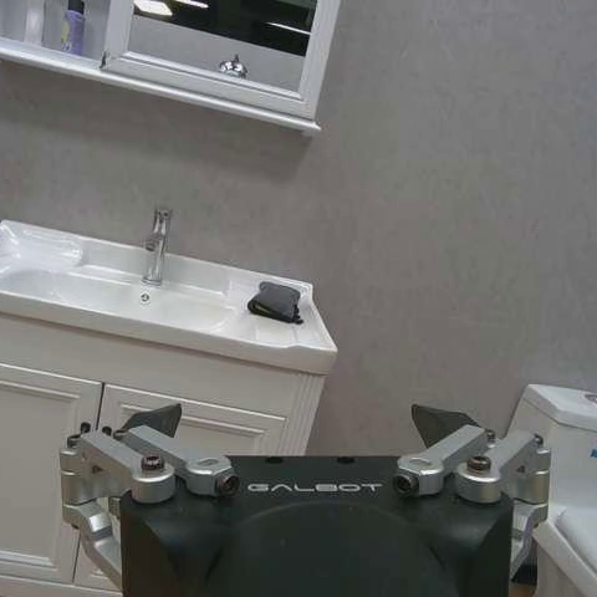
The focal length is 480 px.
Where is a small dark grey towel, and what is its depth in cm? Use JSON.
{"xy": [275, 301], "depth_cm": 110.7}
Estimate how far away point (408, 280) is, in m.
1.273
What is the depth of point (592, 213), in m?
1.246
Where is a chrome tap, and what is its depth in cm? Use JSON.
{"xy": [162, 217], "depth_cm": 111.7}
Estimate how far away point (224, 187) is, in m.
1.200
